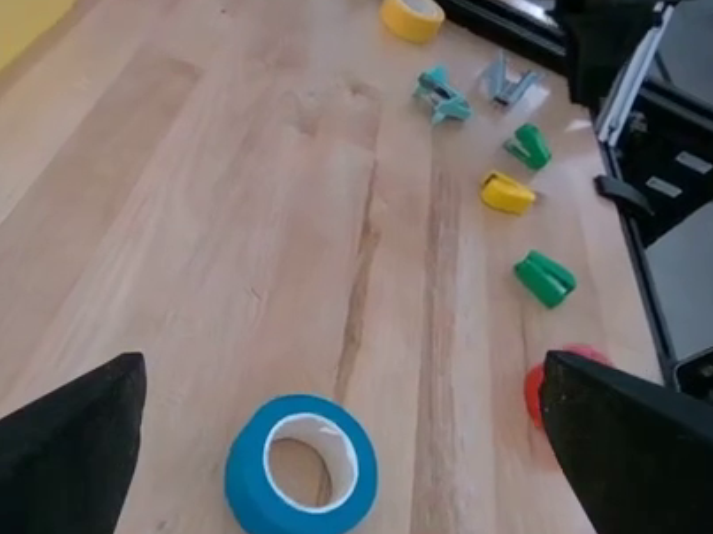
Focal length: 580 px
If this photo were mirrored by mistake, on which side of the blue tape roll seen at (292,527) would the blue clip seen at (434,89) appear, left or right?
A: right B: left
B
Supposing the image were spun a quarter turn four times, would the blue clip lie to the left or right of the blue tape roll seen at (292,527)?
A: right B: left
A
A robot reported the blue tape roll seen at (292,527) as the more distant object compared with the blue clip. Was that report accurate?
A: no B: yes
A
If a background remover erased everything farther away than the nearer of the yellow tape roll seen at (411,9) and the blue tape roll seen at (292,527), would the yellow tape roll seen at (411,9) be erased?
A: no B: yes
B
